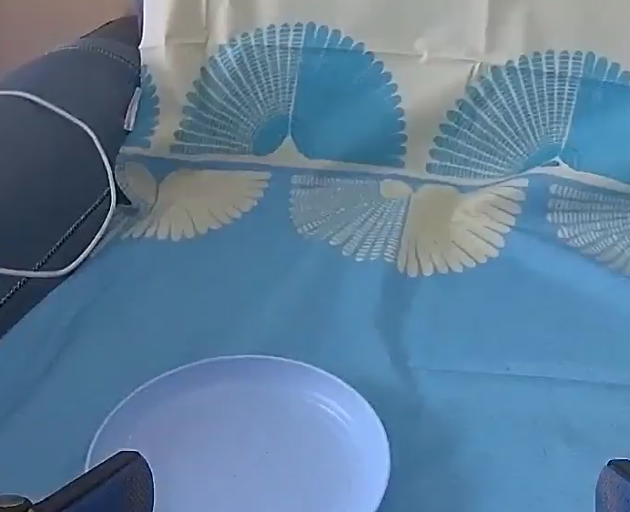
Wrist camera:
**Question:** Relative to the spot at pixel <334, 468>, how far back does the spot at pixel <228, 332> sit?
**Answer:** 13.7 cm

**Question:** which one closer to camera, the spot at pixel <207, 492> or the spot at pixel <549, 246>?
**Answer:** the spot at pixel <207, 492>

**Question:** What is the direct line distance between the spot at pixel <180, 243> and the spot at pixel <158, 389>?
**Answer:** 22.2 cm

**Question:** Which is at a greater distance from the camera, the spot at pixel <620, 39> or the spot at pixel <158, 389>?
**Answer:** the spot at pixel <620, 39>

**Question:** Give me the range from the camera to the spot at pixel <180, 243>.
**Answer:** 65.5 cm

